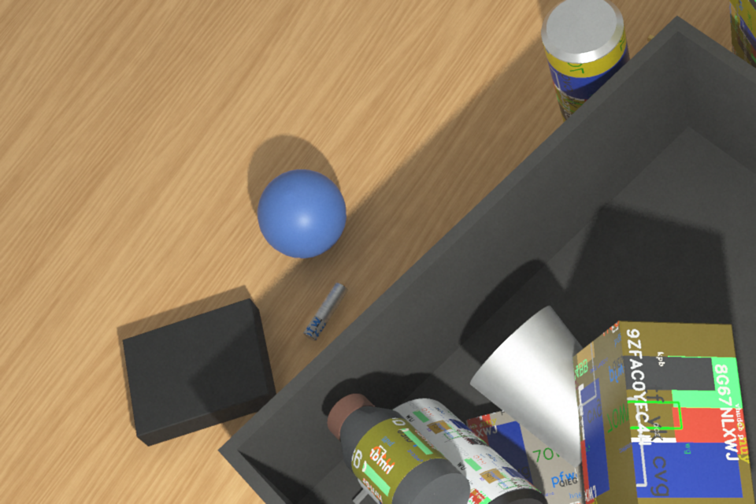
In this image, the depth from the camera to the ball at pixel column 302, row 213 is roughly 980 mm.
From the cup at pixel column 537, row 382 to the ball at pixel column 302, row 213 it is 225 mm.
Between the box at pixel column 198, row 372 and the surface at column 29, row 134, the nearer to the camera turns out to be the box at pixel column 198, row 372.
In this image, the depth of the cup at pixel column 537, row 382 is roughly 849 mm.
